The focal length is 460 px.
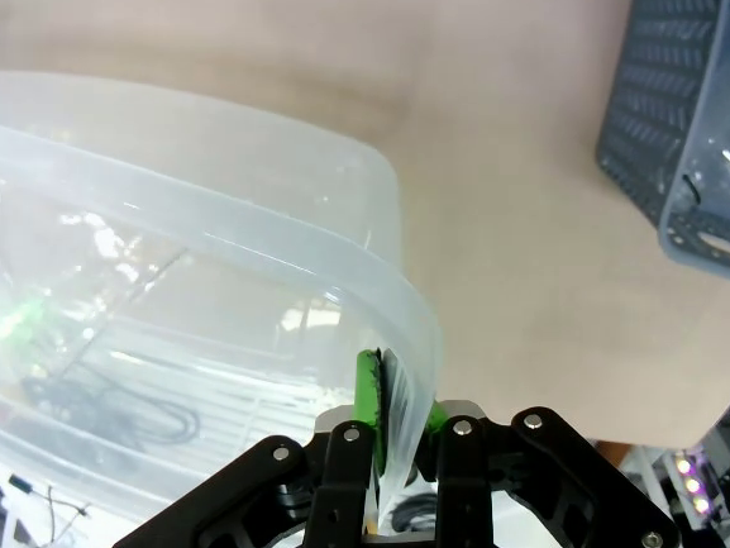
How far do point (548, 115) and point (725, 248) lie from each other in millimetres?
161

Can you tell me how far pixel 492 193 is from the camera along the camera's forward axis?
1.074 ft

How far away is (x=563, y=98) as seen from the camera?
28.9cm

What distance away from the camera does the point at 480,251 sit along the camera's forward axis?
1.151 feet

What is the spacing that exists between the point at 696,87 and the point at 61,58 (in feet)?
1.45

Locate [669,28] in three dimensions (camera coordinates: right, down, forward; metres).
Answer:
(0.180, -0.147, 0.203)

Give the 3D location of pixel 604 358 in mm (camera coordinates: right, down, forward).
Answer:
(228, 81, 394)

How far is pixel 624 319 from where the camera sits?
372 millimetres

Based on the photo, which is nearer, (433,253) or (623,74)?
(623,74)

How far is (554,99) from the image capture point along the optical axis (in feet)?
0.95

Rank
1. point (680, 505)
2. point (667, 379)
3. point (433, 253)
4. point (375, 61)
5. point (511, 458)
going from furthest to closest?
point (680, 505) → point (667, 379) → point (433, 253) → point (375, 61) → point (511, 458)

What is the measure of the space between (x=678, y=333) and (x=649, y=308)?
5.6 centimetres

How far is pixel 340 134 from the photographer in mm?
310

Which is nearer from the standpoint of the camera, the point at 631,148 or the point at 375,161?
the point at 631,148

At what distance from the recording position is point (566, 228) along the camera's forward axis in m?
0.34

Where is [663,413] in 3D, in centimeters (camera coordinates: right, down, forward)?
(33.7, 15.8, 42.7)

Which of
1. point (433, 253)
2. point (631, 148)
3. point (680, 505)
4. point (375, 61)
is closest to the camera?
point (631, 148)

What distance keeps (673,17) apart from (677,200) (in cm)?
15.8

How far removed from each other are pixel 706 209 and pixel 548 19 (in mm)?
206

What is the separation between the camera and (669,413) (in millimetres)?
428

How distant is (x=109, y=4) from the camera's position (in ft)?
0.89

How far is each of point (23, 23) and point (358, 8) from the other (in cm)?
29.3
